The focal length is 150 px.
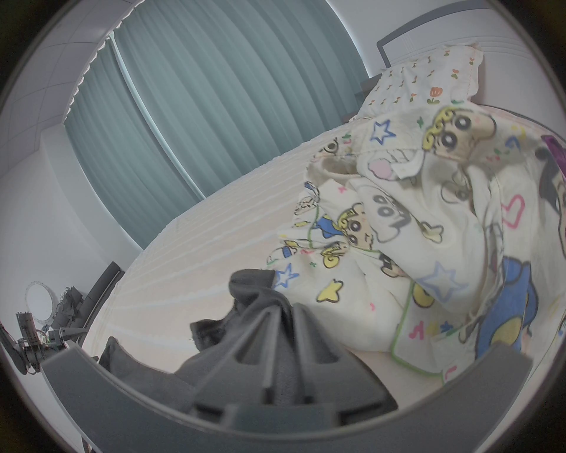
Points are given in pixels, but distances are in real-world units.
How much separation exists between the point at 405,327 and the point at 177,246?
22.98 inches

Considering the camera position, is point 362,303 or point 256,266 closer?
point 362,303

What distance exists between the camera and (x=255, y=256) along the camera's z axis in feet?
0.703

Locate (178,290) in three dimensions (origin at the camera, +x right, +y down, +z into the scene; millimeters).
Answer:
(-198, 120, 244)

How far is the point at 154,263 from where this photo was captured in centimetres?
47.6

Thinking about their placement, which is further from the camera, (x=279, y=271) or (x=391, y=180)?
(x=279, y=271)

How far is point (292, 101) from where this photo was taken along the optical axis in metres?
0.969

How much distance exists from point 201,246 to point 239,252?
0.536 feet

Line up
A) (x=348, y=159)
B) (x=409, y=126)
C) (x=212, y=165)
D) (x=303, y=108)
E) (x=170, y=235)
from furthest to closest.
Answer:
1. (x=212, y=165)
2. (x=303, y=108)
3. (x=170, y=235)
4. (x=348, y=159)
5. (x=409, y=126)

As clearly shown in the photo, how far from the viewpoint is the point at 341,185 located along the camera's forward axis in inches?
5.05

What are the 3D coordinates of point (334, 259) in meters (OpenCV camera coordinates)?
(0.045, 0.029, 0.128)

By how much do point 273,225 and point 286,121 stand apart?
115.0 centimetres

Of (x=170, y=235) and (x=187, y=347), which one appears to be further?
(x=170, y=235)

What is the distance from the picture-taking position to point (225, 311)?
0.157 metres

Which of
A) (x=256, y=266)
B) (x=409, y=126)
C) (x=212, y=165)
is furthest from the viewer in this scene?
(x=212, y=165)

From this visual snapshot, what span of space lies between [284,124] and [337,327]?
51.86 inches

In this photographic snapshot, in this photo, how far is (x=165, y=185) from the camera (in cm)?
133.2

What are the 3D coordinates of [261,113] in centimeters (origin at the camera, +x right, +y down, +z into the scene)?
(-16.7, -88.3, 101.8)

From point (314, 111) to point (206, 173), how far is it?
1.077 m

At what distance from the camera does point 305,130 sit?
43.39 inches

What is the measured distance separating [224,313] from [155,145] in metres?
1.721

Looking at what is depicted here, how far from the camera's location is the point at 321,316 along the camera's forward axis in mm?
97

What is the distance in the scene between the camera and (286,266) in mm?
140
